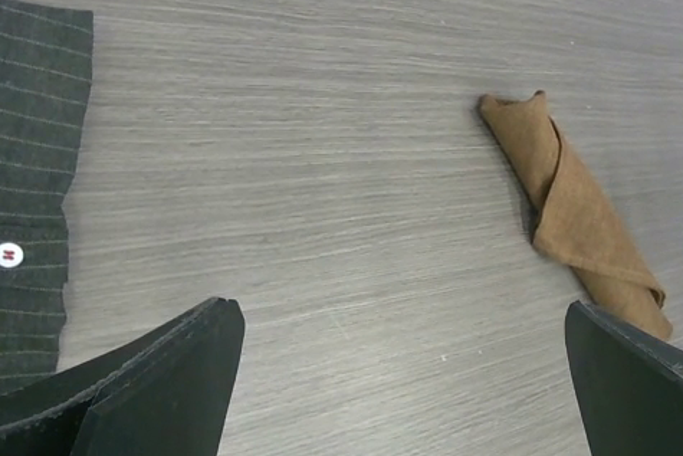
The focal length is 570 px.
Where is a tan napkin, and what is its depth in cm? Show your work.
Location: (581, 232)
Edges: (534, 242), (606, 198)
Size in the image = √((606 − 534)² + (242 − 198)²) = 84 px
Actual size ≈ 7.2 cm
Depth = focal length × actual size ÷ size in the image = 570 × 7.2 ÷ 84 = 48.9 cm
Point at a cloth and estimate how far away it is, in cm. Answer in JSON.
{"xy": [22, 53], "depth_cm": 25.6}
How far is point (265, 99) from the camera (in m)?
0.37
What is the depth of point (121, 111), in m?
0.32
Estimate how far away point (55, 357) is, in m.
0.28
